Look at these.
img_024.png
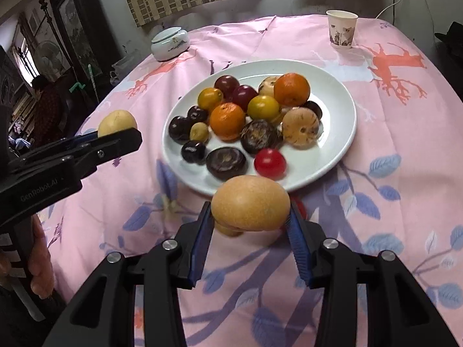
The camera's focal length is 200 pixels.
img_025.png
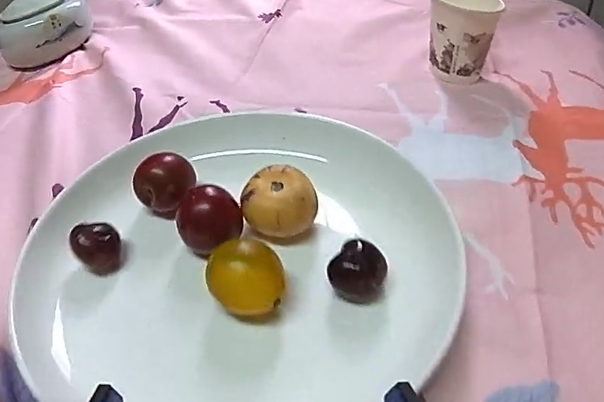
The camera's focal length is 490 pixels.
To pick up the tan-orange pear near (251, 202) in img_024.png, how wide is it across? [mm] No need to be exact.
30
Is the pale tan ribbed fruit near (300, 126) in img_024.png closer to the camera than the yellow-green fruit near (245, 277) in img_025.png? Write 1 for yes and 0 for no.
1
